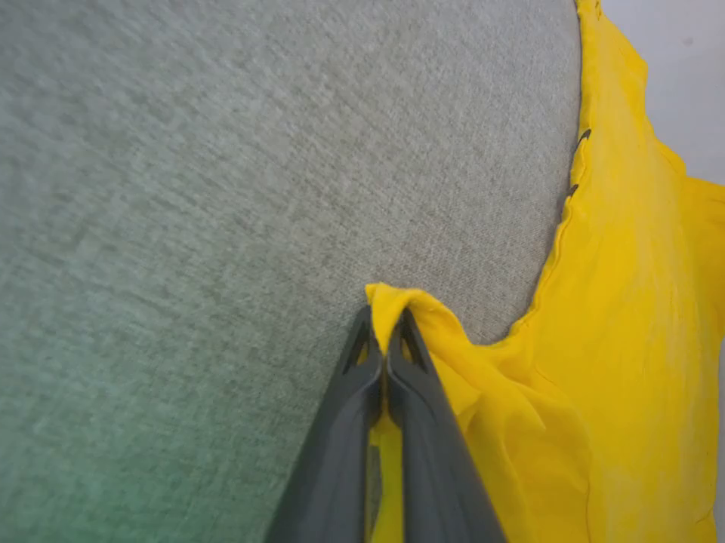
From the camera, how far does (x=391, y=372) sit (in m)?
0.08

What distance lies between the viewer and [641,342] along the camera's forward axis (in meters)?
0.20

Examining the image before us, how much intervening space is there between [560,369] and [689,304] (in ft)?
0.71

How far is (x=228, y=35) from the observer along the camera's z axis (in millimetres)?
90

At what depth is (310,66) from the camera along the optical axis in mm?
101

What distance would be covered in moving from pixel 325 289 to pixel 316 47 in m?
0.07

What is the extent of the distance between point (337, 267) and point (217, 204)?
0.03 metres

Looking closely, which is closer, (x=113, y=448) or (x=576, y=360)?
(x=113, y=448)

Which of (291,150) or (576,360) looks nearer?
(291,150)

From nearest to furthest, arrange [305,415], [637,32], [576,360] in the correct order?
[305,415] → [576,360] → [637,32]

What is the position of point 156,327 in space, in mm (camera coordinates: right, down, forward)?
(-43, 12, 83)

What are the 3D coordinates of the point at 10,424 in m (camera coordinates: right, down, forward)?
(-0.065, 0.028, 0.072)

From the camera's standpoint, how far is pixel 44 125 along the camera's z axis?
73mm

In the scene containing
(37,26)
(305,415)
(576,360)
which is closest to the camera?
(37,26)

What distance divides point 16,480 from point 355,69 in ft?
0.40

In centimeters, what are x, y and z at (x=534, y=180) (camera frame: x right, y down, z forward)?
(7.4, -4.0, 15.6)

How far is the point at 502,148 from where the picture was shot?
0.14 meters

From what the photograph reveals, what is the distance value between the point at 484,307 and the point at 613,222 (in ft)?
0.36

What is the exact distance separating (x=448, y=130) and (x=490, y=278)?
55 mm

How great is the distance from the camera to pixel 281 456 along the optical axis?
0.317 feet

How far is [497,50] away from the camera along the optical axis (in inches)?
5.95

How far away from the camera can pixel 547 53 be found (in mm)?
180
